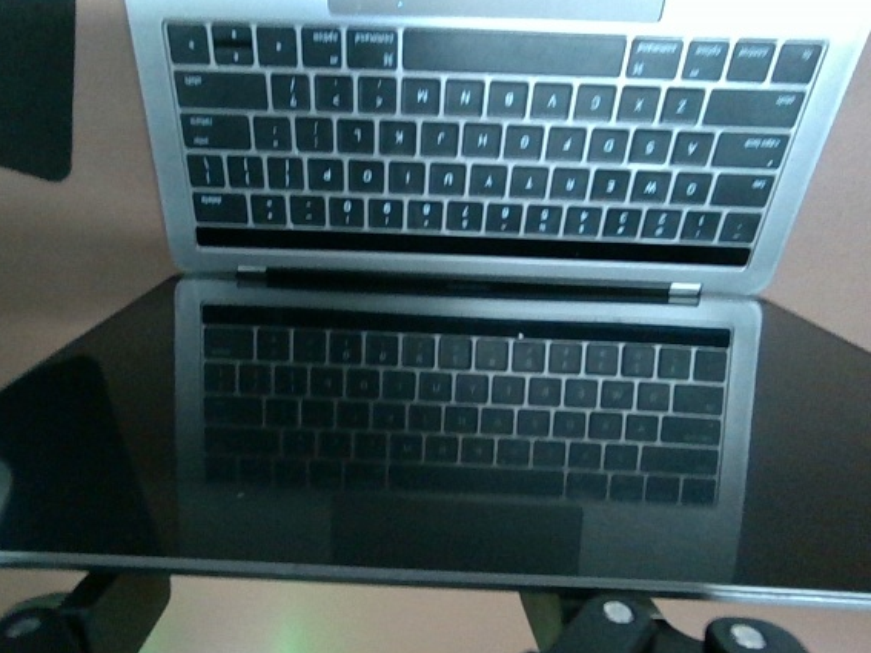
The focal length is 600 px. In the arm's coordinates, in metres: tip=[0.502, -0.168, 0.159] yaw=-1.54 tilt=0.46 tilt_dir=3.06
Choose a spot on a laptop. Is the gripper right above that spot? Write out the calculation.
Laptop: pixel (483, 174)
Where the gripper would land: (370, 331)
Gap right in the picture ≈ 0.049 m
Gap up in the picture ≈ 0.046 m
Picture right, in the arm's axes = (cos(yaw), sin(yaw)) = (cos(-1.54), sin(-1.54)) = (0.031, -1.000)
Picture up, in the arm's axes = (-sin(yaw), cos(yaw)) = (1.000, 0.031)
Move = gap right · picture right + gap up · picture up = 0.049 · (0.031, -1.000) + 0.046 · (1.000, 0.031) = (0.048, -0.048) m
Goal = tip + move = (0.502, -0.168) + (0.048, -0.048) = (0.550, -0.216) m
Length of the move = √(0.048² + (-0.048)²) = 0.068 m
Lined up (within 0.02 m)? 0.068 ≥ 0.02, so no
